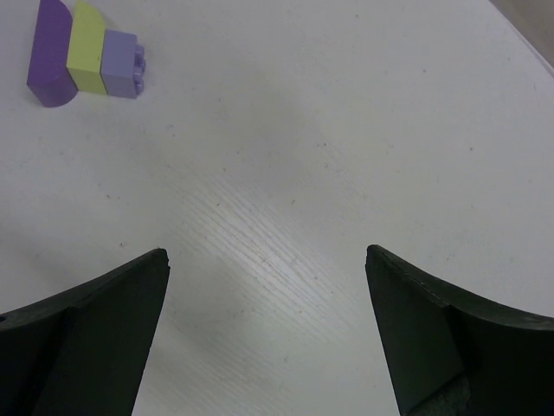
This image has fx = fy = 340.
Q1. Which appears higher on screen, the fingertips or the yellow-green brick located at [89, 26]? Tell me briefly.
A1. The yellow-green brick located at [89, 26] is higher in the 2D image.

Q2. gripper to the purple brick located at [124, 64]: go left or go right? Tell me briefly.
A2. I'd say left.

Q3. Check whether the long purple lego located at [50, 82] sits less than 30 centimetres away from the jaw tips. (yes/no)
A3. Yes.

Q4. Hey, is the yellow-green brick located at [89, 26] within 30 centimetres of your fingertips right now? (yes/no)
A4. Yes.

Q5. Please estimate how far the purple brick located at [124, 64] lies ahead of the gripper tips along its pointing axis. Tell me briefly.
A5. 13.4 centimetres.

